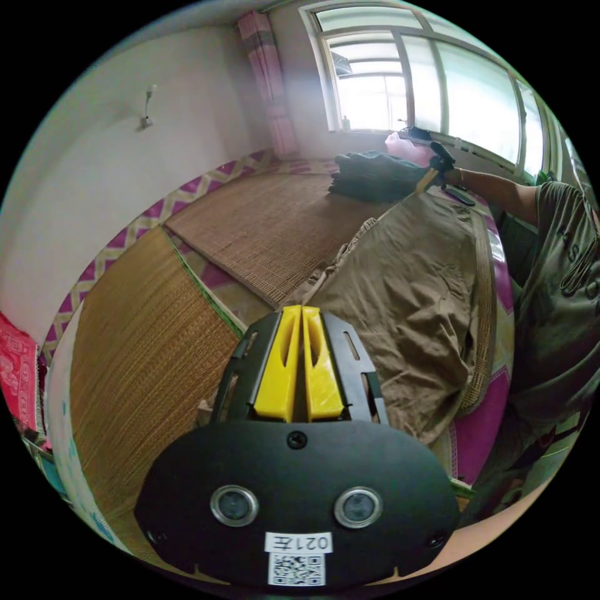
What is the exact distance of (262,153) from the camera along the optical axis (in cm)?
155.2

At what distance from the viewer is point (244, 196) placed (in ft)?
3.041

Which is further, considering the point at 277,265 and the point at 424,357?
the point at 277,265

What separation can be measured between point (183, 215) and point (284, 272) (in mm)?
1165

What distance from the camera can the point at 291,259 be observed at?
0.460m

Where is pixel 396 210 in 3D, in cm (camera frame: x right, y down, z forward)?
(33.8, -34.0, 53.8)

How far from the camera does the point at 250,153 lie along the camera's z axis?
1.457m

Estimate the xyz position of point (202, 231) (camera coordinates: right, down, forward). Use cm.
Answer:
(-47.6, -34.4, 71.3)

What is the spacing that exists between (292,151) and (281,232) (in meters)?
1.722

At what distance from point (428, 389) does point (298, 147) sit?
225.8 cm

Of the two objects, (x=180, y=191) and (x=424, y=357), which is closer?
(x=424, y=357)

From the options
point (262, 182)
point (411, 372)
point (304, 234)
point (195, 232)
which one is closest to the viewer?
point (411, 372)

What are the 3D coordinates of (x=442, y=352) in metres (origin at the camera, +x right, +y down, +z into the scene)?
(0.221, 0.076, 0.225)

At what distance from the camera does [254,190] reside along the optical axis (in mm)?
986

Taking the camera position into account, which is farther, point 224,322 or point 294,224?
point 294,224

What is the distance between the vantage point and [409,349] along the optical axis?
9.89 inches

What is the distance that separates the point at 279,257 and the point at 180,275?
1.229 feet

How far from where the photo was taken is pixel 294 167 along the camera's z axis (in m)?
1.280

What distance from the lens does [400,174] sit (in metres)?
0.545

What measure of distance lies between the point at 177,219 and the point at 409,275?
144.4cm

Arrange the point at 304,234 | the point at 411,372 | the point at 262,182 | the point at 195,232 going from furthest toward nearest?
1. the point at 262,182
2. the point at 195,232
3. the point at 304,234
4. the point at 411,372

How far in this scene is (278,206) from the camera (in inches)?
28.07

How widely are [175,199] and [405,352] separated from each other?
6.277 feet
